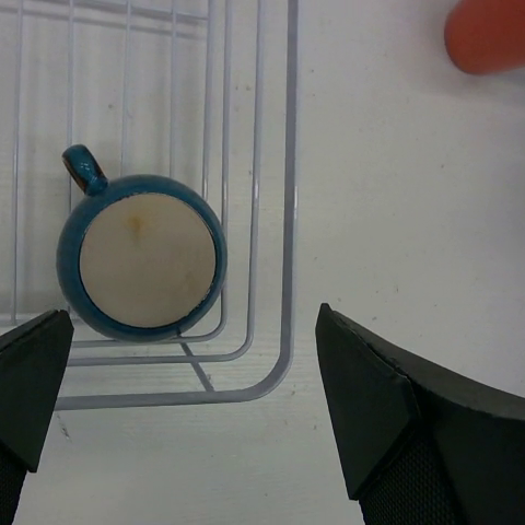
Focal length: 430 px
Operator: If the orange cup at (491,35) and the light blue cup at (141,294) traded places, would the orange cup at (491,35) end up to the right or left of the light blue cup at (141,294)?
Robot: Left
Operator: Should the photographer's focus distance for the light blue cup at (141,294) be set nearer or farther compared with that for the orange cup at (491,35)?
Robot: Nearer
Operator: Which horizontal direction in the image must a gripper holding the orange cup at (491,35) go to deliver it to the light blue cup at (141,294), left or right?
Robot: Left
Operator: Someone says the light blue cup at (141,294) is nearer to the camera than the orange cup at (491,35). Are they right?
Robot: Yes
